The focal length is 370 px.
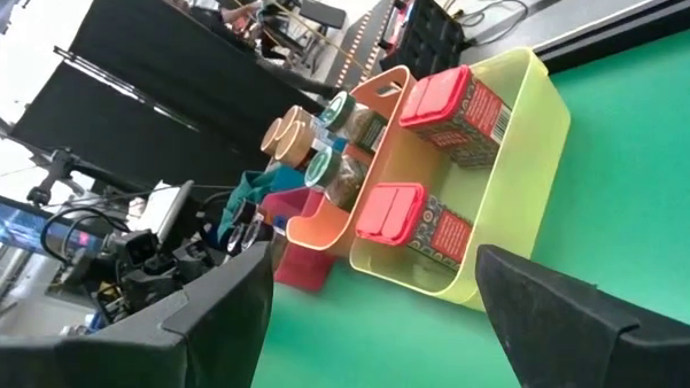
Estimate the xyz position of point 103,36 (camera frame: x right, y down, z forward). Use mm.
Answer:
(-1280, -838, 1967)

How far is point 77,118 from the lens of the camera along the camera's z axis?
1914mm

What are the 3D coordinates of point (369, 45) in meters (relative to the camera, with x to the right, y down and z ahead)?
(0.224, -1.379, 3.485)

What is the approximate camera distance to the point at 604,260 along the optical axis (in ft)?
0.730

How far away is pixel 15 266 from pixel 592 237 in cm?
506.1

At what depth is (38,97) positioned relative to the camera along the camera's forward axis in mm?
1830

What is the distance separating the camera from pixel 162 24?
6.658ft

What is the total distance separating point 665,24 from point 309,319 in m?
0.427

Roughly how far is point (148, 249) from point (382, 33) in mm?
1943

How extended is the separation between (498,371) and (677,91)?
0.208 m

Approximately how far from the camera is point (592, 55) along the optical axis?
29.1 centimetres

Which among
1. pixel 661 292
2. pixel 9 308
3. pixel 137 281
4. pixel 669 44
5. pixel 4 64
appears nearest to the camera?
pixel 661 292

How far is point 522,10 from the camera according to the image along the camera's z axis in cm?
185.0

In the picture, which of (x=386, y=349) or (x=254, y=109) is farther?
(x=254, y=109)

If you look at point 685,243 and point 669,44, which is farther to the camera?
point 669,44

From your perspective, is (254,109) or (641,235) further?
(254,109)

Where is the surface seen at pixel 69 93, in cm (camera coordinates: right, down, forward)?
(-142.1, -51.8, 190.8)

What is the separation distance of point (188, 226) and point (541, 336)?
47.23 inches

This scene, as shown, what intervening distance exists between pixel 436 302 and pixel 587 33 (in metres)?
0.242

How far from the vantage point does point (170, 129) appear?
2178 mm

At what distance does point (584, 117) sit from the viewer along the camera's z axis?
277mm

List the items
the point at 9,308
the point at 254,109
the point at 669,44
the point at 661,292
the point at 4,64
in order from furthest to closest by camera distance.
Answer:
the point at 9,308, the point at 4,64, the point at 254,109, the point at 669,44, the point at 661,292

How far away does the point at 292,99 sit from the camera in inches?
93.05
